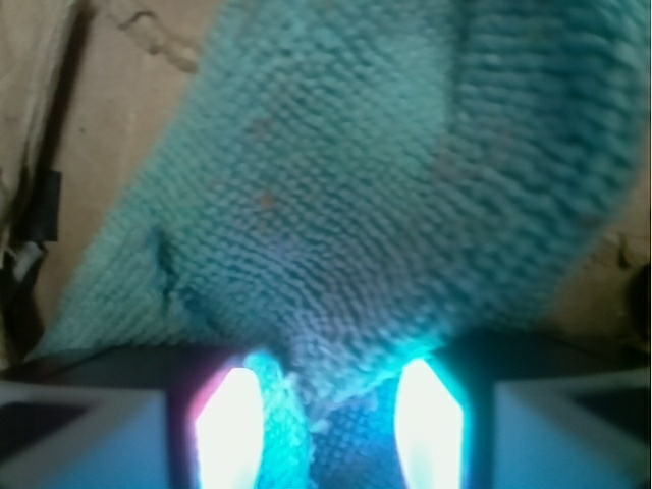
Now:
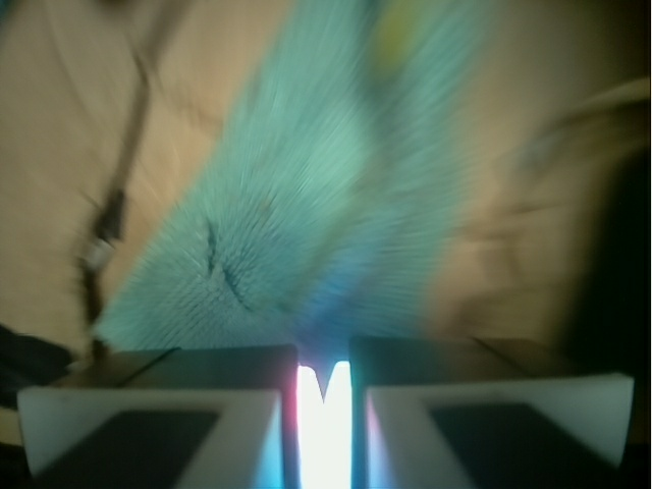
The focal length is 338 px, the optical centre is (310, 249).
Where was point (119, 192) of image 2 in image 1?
[46, 169]
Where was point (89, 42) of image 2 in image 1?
out of view
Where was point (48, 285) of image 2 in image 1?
out of view
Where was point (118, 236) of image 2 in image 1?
[48, 233]
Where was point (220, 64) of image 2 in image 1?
out of view
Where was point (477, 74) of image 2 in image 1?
out of view
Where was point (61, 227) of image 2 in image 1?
out of view
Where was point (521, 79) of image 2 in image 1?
out of view
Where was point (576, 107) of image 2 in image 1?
out of view
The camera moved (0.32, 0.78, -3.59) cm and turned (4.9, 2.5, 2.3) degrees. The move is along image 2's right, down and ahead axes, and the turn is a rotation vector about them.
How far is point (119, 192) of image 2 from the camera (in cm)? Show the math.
Match in image 1: (46, 169)
Lens distortion: too large to triangulate
Depth: about 9.0 cm
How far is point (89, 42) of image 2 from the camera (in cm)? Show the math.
Match in image 1: out of view, so can't triangulate
Depth: about 8.3 cm
